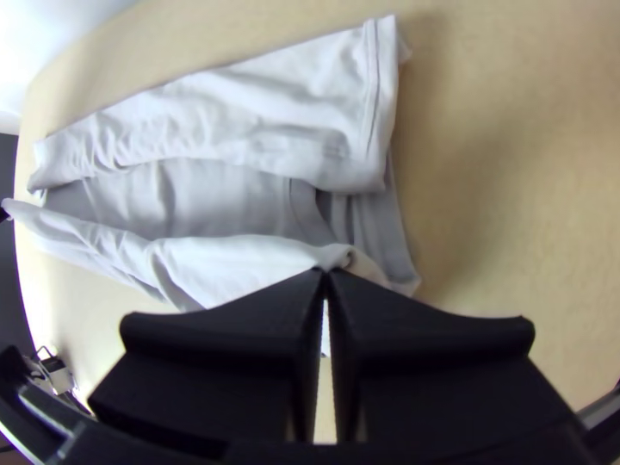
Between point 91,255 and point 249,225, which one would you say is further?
point 91,255

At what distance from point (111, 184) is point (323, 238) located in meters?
0.25

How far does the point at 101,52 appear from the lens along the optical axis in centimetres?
30.1

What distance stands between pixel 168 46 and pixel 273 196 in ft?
0.74

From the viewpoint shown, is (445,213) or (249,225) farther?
(249,225)

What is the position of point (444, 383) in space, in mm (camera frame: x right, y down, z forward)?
(20, 24, 37)

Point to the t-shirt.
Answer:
(243, 263)

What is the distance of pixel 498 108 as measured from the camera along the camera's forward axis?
0.17 metres

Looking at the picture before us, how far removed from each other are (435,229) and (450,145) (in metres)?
0.06

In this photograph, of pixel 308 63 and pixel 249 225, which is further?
pixel 249 225

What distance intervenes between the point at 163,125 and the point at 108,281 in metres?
0.22

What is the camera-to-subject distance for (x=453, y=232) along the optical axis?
0.623 feet

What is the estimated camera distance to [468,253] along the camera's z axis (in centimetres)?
18.8

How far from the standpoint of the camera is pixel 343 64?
170 mm

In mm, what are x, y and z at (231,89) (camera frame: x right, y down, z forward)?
(-63, -109, 206)

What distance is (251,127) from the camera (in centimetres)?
20.3

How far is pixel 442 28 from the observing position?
0.17 meters

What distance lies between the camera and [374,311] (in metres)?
0.06
